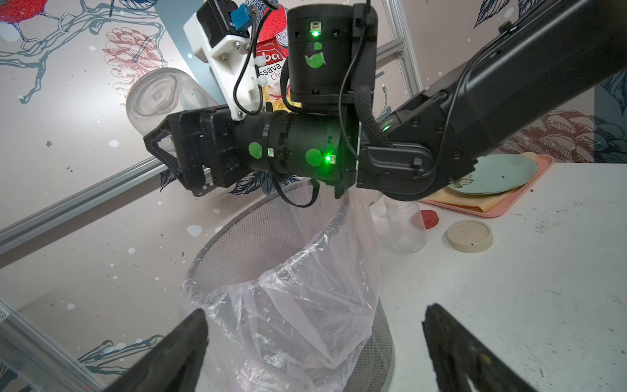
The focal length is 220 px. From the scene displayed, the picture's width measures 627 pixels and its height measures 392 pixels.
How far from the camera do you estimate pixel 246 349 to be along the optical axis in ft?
0.610

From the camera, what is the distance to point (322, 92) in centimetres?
16.9

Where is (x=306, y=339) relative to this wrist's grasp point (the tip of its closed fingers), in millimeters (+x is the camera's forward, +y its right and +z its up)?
(102, -5, -74)

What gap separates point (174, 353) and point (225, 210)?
0.566 meters

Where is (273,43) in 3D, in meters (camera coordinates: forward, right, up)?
(0.579, -0.100, 0.364)

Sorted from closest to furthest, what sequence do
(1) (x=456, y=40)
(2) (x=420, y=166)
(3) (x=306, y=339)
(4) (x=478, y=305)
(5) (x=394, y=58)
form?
(2) (x=420, y=166) < (3) (x=306, y=339) < (4) (x=478, y=305) < (1) (x=456, y=40) < (5) (x=394, y=58)

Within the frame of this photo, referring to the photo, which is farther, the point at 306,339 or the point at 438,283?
the point at 438,283

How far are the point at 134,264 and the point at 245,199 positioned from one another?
29.2cm

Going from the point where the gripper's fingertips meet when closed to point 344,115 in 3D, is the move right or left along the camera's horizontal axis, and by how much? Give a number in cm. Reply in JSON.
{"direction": "right", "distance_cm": 2.6}

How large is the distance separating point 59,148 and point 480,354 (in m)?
0.687

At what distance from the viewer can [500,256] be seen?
1.358 ft

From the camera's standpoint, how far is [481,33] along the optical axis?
0.603 metres

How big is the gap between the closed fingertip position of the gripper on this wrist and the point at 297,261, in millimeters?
100

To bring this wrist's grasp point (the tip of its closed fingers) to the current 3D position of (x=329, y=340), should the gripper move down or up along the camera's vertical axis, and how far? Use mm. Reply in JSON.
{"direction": "down", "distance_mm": 80}

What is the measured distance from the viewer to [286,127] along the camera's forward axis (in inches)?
7.68

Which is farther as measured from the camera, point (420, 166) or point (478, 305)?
point (478, 305)

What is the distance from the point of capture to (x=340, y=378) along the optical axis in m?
0.220

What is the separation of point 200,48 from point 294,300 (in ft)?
0.733

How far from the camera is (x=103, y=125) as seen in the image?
1.550ft

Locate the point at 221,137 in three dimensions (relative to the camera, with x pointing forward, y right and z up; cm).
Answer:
(19.8, -8.1, 4.5)

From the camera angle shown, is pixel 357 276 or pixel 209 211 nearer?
pixel 357 276

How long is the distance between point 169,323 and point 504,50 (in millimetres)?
765

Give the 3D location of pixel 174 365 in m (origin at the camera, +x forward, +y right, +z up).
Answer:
(0.075, -0.047, -0.056)

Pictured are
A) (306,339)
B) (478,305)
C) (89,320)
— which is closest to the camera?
(306,339)

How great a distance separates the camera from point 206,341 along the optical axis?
0.097 meters

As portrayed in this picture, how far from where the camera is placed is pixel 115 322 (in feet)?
1.690

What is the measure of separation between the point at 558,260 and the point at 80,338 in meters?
0.953
